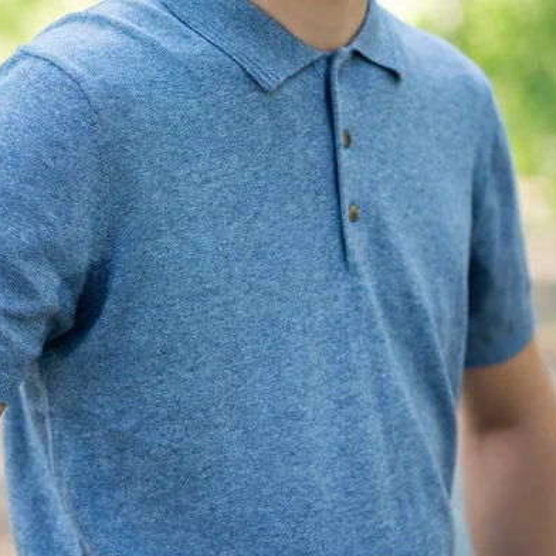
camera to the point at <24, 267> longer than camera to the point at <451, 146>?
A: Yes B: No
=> B: No
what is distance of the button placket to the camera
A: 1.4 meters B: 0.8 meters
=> A: 1.4 meters
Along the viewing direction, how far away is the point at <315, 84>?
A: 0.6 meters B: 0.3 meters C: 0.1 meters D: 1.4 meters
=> D: 1.4 meters
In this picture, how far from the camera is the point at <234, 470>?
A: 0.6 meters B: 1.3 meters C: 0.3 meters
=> B: 1.3 meters
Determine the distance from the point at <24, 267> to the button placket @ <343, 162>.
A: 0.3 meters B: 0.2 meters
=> A: 0.3 meters
